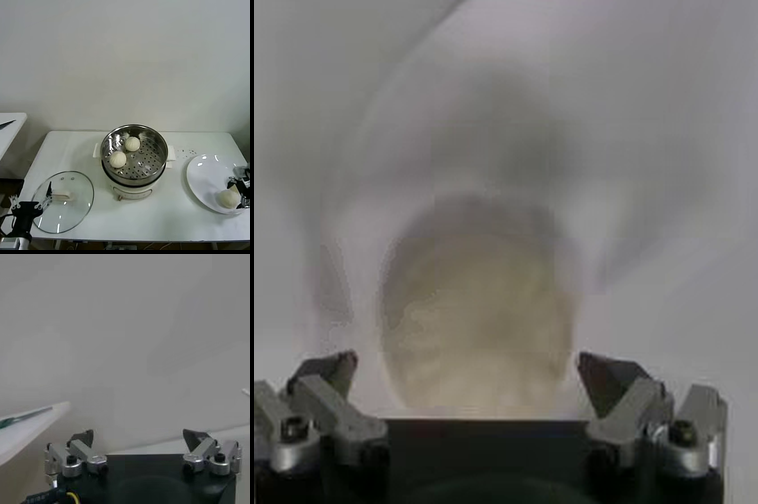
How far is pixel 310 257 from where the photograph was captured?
0.254 metres

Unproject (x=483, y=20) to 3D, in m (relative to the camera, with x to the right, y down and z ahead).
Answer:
(-0.010, -0.097, 0.242)

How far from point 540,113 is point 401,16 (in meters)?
0.074

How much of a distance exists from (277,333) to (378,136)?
9.9cm

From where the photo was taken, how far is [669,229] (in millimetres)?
273

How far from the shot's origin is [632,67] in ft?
0.854

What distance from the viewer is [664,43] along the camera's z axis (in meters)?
0.260

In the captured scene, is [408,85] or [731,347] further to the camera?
[731,347]

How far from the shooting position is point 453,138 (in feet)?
0.824

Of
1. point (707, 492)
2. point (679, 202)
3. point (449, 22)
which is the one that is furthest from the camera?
point (679, 202)

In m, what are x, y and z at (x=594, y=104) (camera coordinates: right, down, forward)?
(0.038, -0.065, 0.261)

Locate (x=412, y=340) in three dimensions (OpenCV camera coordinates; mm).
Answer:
(-42, 39, 259)

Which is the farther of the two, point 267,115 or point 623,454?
point 267,115

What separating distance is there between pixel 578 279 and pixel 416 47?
0.125 metres

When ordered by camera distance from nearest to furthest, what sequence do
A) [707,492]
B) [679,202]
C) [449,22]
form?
1. [707,492]
2. [449,22]
3. [679,202]

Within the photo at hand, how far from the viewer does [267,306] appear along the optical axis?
0.254m

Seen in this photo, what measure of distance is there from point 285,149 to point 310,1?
66 mm

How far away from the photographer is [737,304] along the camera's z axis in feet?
0.922

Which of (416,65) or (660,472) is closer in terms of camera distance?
(660,472)

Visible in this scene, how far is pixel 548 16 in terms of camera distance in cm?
24.8

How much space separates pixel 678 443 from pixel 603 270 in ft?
0.396

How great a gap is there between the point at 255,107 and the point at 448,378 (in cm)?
14.7

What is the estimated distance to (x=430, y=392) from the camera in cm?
26.2
